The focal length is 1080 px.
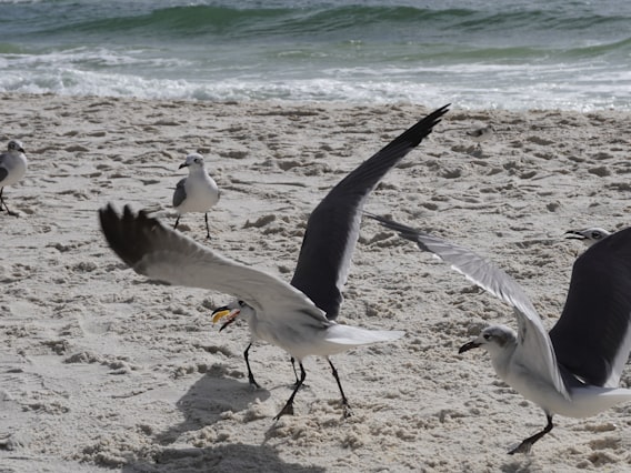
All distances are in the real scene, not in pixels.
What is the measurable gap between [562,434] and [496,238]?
2.25 metres

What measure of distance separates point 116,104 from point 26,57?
21.2ft

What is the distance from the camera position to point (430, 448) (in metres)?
3.94

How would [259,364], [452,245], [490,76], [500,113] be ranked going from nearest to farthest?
[452,245], [259,364], [500,113], [490,76]

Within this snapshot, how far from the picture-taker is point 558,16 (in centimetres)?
1670

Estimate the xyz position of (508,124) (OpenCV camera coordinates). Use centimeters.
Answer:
(158, -91, 886)

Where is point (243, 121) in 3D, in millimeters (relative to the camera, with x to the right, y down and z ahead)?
(-628, -1009, 9492)

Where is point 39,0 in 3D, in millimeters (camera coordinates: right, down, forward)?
(-6107, -5222, 23938)

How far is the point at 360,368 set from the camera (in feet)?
15.3

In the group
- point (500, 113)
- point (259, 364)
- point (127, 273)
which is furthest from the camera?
point (500, 113)

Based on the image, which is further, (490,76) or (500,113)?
(490,76)

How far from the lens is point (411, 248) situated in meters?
6.09

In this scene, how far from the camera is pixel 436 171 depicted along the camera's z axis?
750 cm

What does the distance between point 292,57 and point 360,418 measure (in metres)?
11.3

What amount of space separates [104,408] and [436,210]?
300cm

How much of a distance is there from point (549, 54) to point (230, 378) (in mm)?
10480

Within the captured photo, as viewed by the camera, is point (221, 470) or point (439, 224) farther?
point (439, 224)

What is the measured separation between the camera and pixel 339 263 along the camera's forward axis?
440 centimetres

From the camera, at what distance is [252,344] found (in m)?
4.98

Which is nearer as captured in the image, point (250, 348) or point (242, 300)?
point (242, 300)

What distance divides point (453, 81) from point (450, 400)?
8.54 metres

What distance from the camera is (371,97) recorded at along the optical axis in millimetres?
11328

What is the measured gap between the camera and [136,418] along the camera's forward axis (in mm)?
4191
